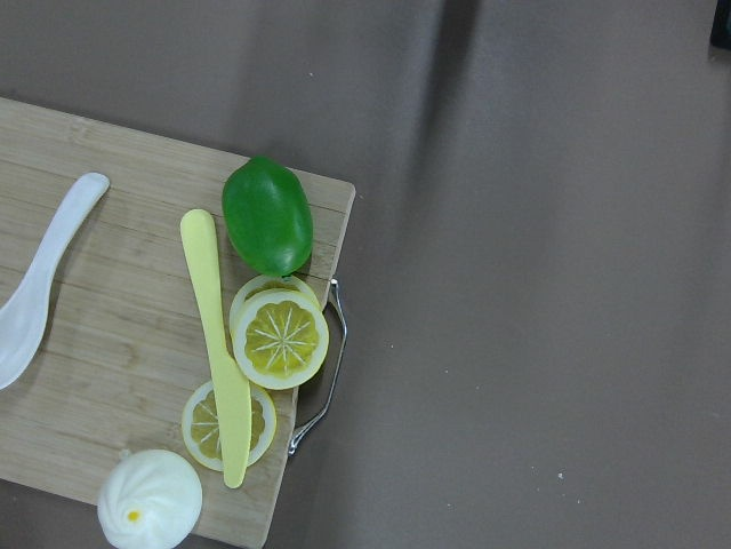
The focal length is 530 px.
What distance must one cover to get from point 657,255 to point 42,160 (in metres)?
0.413

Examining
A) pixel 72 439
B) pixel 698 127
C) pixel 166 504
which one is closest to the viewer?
pixel 166 504

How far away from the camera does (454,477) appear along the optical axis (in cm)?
34.4

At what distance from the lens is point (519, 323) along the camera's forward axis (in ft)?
1.150

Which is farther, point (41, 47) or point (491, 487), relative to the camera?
point (41, 47)

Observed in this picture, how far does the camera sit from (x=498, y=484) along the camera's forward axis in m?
0.343

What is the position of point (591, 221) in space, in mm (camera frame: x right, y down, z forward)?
(150, -35, 355)

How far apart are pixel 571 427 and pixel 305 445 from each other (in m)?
0.174

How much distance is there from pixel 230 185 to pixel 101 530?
23.9 centimetres

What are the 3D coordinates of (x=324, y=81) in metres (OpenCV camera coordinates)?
(-0.029, -0.132, 0.365)

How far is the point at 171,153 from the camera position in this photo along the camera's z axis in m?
0.348

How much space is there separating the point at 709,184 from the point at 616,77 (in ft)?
0.315

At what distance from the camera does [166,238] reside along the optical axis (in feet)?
1.128

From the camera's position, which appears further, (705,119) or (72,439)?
(705,119)

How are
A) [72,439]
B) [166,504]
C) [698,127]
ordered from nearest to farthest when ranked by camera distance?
[166,504], [72,439], [698,127]

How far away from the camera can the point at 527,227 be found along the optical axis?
13.98 inches

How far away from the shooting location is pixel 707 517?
33.9cm

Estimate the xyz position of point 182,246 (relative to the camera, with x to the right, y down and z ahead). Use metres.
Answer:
(-0.120, -0.017, 0.343)

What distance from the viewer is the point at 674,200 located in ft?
1.163

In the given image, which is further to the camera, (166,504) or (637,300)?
(637,300)

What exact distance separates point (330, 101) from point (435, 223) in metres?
0.111

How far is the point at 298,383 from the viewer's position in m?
0.319

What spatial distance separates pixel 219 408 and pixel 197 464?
40 millimetres
